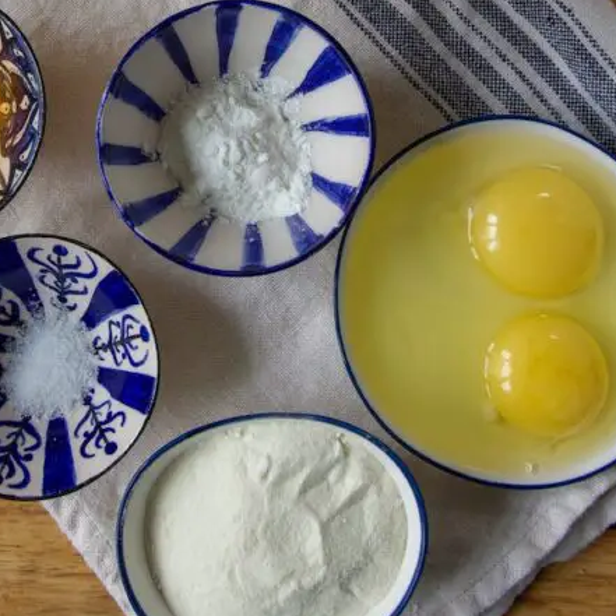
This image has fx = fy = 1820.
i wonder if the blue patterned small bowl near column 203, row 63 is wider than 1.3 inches yes
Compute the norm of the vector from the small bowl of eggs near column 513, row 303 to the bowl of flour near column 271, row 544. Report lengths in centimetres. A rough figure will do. about 10 centimetres
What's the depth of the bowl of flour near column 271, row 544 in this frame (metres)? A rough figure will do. about 0.53 metres
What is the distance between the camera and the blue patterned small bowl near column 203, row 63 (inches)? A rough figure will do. about 22 inches
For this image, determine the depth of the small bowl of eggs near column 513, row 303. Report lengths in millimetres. about 550 millimetres
